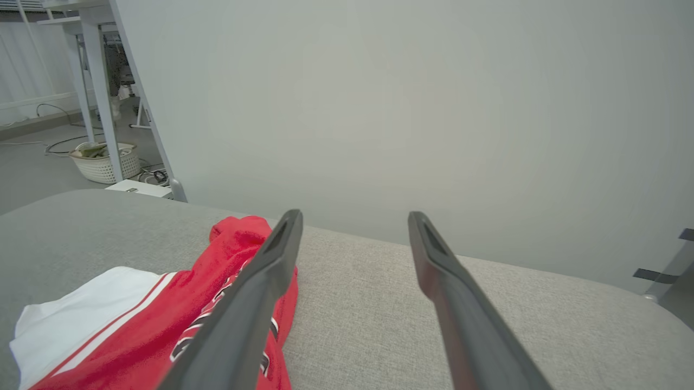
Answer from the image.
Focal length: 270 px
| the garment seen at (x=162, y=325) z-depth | 9.1 in |
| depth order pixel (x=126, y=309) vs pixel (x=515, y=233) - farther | pixel (x=515, y=233) |
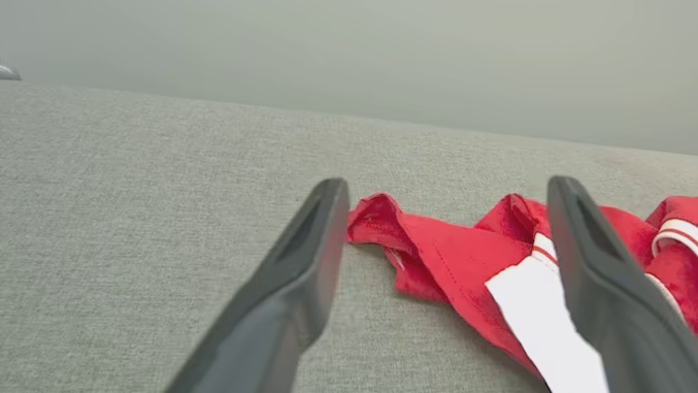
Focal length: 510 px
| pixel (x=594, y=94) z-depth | 26.9 in |
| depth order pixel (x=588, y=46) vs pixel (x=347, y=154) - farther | pixel (x=588, y=46) |
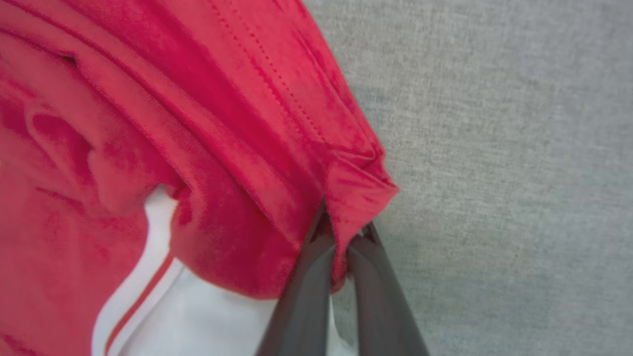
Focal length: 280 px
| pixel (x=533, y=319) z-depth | 4.3 in |
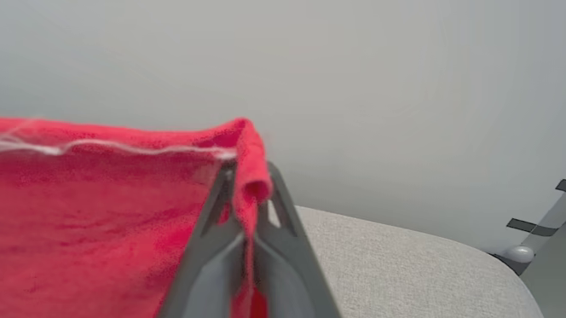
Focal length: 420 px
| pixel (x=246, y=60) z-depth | 22.6 in |
